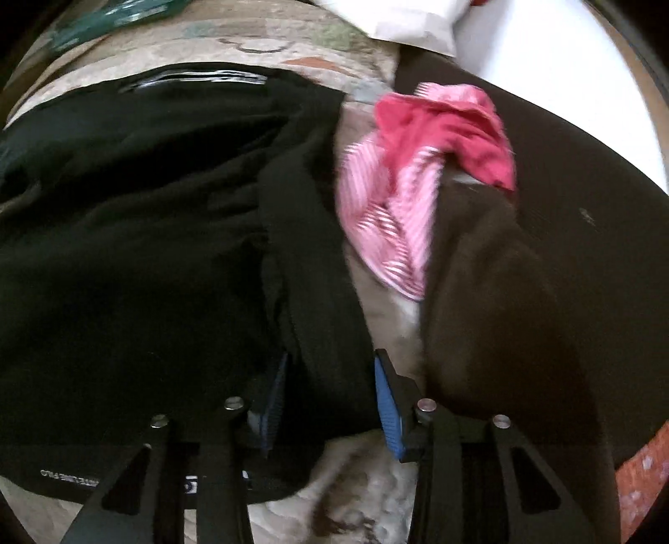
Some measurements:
<question>please estimate depth for the pants located at <146, 251></question>
<answer>About 104mm</answer>
<question>Work out how far the dark brown garment located at <502, 293> is from the camera's viewpoint.</question>
<answer>About 109mm</answer>
<question>What's the depth of point <345, 328> in this frame?</question>
<answer>About 115mm</answer>
<question>How far off is the dark brown garment located at <502, 293> from the pants located at <146, 251>?</question>
<answer>About 180mm</answer>
<question>Measure how far point <473, 316> and point <404, 340> are from each other.</question>
<answer>About 44mm</answer>
<question>Under 80mm from the camera, point <404, 340>? True or false?</question>
<answer>False</answer>
<question>What is the range offset of point <493, 388> behind point <238, 429>?</question>
<answer>About 24mm</answer>
<question>Can you estimate how far point <276, 368> is from point <493, 388>?</question>
<answer>About 96mm</answer>
